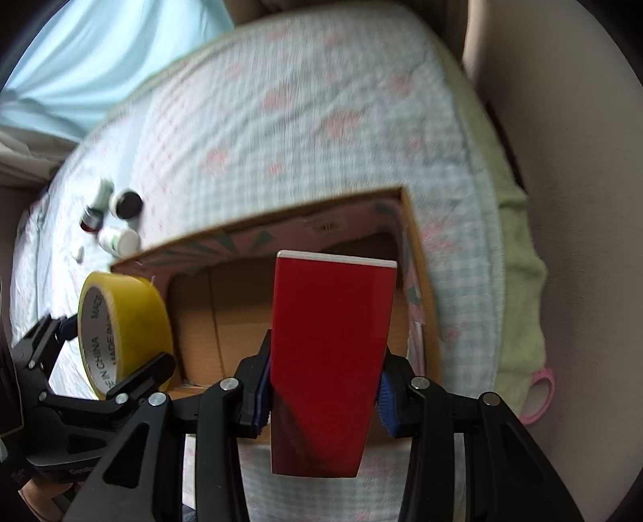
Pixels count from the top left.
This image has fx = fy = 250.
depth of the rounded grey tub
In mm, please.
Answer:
No rounded grey tub in this image.
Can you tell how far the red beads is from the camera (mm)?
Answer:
Not visible.
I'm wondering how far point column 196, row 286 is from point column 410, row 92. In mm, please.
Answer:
354
